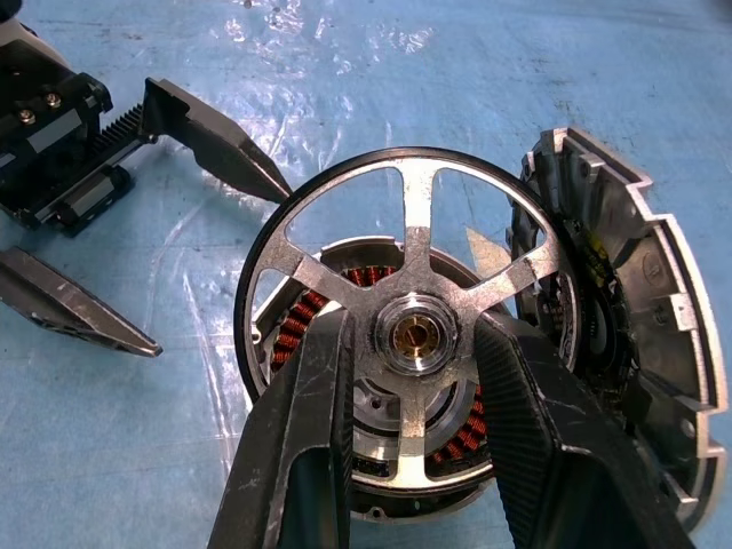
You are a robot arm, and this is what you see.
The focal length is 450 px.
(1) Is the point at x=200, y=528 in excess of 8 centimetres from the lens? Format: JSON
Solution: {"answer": true}
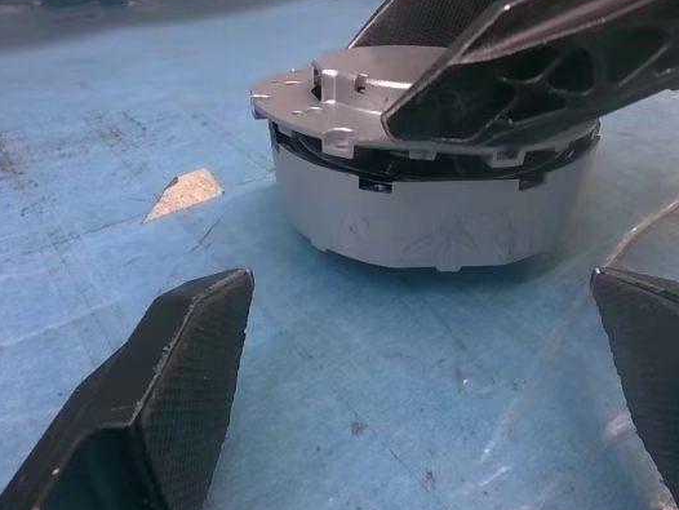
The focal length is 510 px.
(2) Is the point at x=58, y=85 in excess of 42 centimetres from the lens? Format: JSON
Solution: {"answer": false}
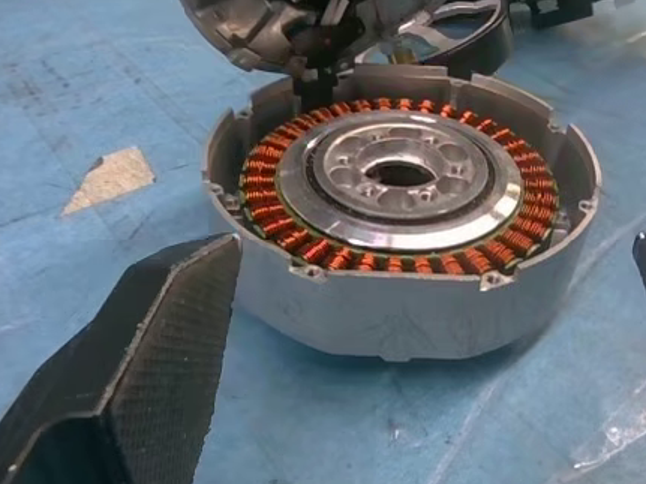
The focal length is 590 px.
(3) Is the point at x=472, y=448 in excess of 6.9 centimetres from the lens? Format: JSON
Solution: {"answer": true}
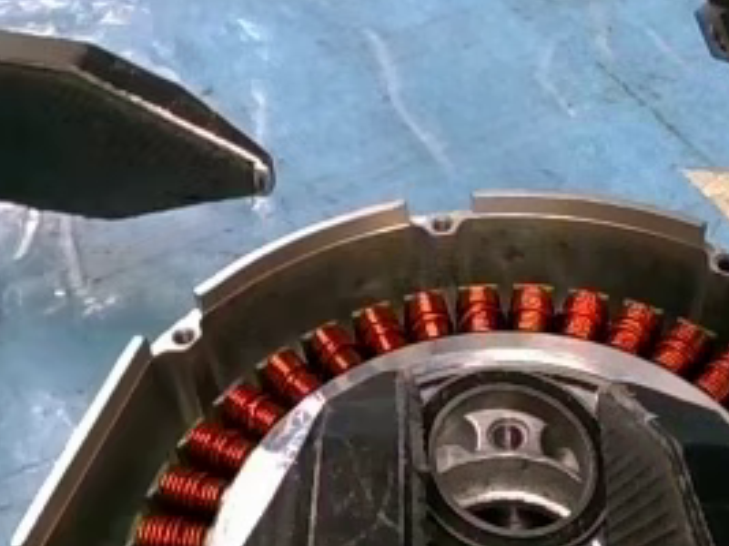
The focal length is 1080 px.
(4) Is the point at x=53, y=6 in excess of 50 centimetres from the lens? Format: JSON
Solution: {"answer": false}
